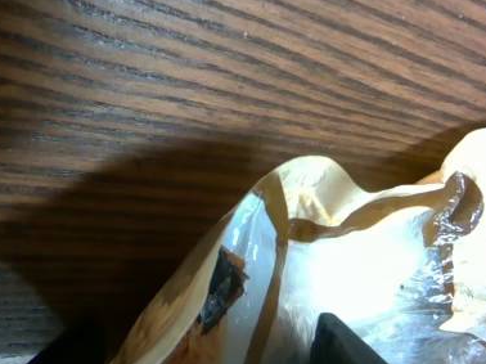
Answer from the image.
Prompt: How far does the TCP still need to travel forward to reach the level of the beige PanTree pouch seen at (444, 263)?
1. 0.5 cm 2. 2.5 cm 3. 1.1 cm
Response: 2

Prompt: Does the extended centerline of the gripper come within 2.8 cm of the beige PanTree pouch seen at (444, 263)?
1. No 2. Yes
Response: 1

